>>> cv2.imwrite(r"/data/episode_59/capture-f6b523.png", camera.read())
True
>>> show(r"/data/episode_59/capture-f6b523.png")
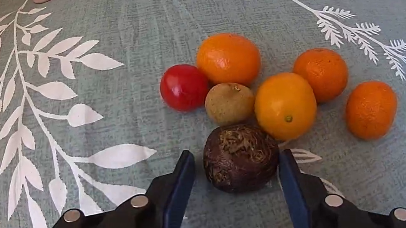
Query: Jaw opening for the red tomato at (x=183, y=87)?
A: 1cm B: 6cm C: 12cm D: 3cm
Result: D
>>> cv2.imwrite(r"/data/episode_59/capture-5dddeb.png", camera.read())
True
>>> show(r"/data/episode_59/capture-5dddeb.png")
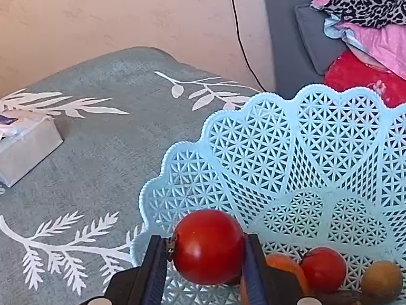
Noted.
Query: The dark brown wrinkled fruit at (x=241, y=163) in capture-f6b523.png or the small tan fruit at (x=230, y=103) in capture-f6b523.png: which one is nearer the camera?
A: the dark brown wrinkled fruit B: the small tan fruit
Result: A
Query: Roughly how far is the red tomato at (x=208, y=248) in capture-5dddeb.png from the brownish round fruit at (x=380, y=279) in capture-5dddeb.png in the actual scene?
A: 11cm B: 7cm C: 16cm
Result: A
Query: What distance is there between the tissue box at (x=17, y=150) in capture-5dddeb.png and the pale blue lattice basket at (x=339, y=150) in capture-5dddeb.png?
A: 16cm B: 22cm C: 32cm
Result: C
